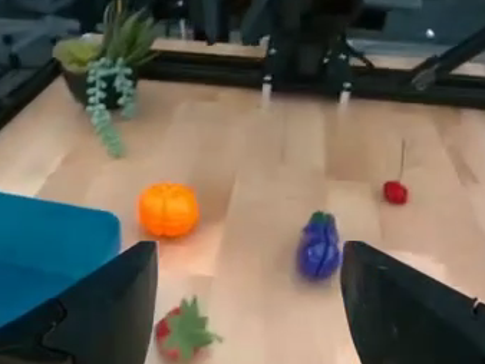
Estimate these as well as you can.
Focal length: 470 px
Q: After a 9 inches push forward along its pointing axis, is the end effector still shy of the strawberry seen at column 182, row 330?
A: nope
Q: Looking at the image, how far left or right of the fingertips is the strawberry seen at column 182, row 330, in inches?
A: 1.1 inches to the left
